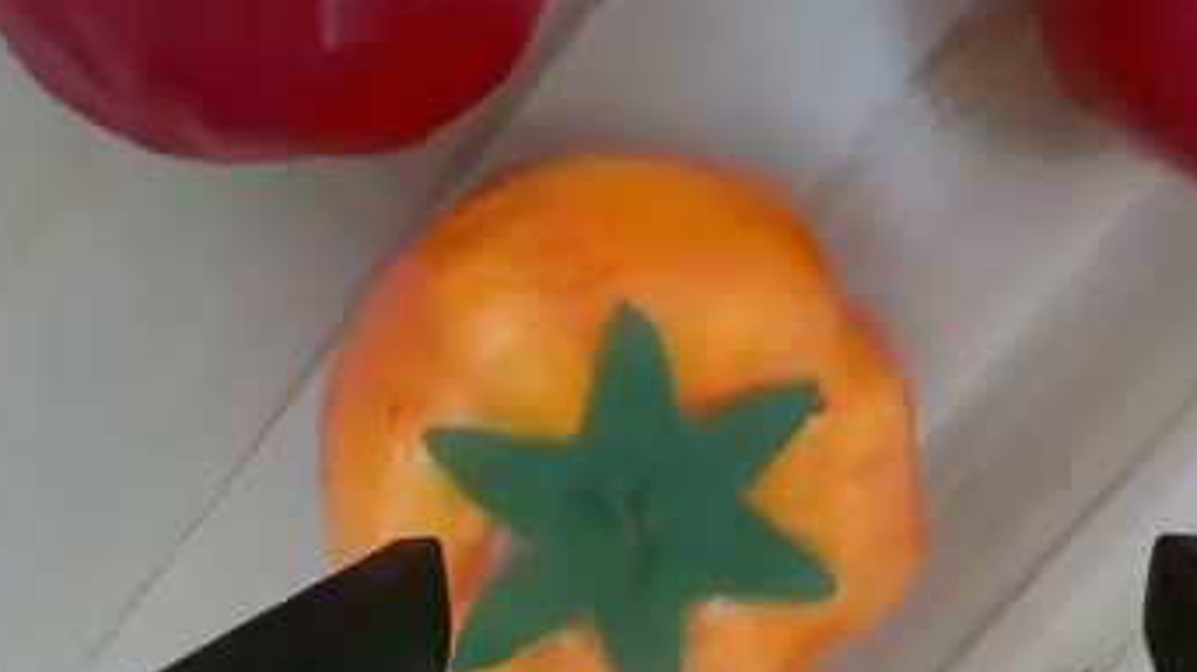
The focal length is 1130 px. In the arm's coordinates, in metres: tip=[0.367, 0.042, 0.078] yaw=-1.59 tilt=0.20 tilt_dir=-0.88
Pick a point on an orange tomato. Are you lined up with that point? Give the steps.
Orange tomato: pixel (614, 236)
Spot straight below the gripper: (761, 529)
Gap right in the image: about -0.016 m
Gap up in the image: about 0.032 m
Image right, in the arm's axes = (cos(yaw), sin(yaw)) = (cos(-1.59), sin(-1.59)) = (-0.019, -1.000)
Image up, in the arm's axes = (-sin(yaw), cos(yaw)) = (1.000, -0.019)
Move = gap right * image right + gap up * image up = -0.016 * (-0.019, -1.000) + 0.032 * (1.000, -0.019) = (0.032, 0.015) m
Target = tip + move = (0.367, 0.042) + (0.032, 0.015) = (0.399, 0.057) m
Distance to move = sqrt(0.032^2 + 0.015^2) = 0.035 m
Lined up (within 0.02 m)? 0.035 >= 0.02, so no
